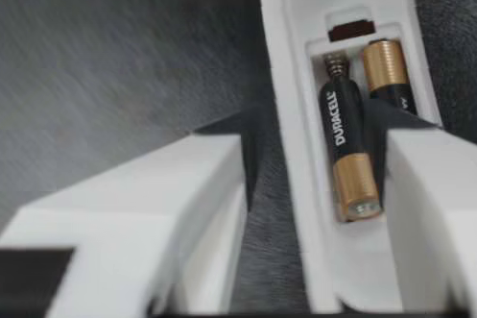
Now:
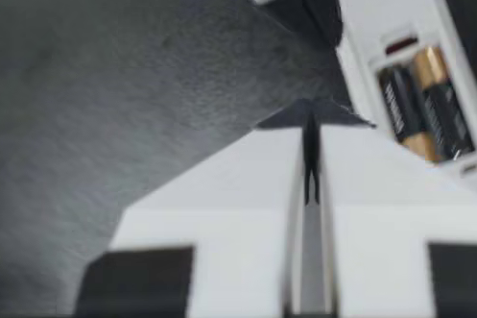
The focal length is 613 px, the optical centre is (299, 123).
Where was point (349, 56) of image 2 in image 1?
[280, 33]
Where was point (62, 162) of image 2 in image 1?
out of view
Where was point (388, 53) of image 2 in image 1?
[332, 38]
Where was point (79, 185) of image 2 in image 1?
out of view
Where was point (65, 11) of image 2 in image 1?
out of view
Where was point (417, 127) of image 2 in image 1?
[360, 145]
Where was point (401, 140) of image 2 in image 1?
[334, 156]
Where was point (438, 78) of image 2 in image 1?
[394, 80]
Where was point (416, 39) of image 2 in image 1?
[370, 27]
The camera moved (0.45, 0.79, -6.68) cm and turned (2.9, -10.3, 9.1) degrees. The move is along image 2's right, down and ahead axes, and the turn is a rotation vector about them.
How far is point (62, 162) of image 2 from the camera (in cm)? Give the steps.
Match in image 1: out of view, so can't triangulate
Estimated depth: about 34.7 cm
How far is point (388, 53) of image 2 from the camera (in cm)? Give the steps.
Match in image 1: (332, 38)
Lens distortion: small
Without the rotation = (332, 38) rotated by (-2.9, 10.3, -9.1) degrees = (432, 55)
Disparity in x = 432 - 388 = 44 px
Pixels from centre = 432 - 299 = 133 px
Depth = (focal length * move right - pixels from centre * move ahead) / disparity = (613 * 0.45 - 133 * (-6.68)) / 44 = (275.85 - (-888.44)) / 44 = 1164.29 / 44 = 26.5 cm
